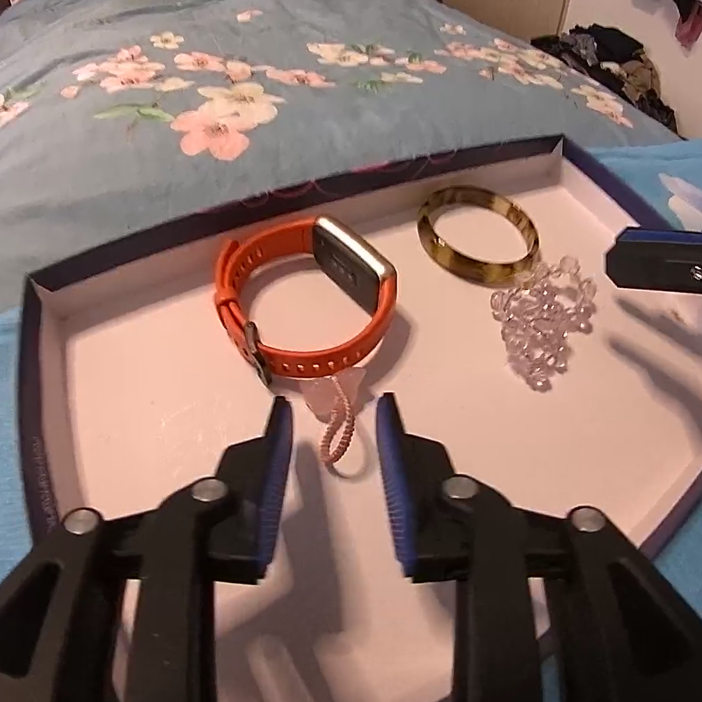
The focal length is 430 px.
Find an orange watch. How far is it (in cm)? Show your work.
Pixel: (345, 257)
Opposite edges: (220, 320), (396, 277)
Apparent size = sqrt((396 - 220)^2 + (320 - 277)^2) = 181 px
Real size ≈ 6.4 cm
Depth = focal length * real size / apparent size = 430 * 6.4 / 181 = 15.2 cm
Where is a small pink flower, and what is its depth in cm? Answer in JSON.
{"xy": [217, 134], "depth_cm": 36.2}
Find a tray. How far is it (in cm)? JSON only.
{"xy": [136, 389], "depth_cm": 14.6}
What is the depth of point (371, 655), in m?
0.093
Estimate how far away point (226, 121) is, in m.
0.378
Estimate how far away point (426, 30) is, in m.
0.766
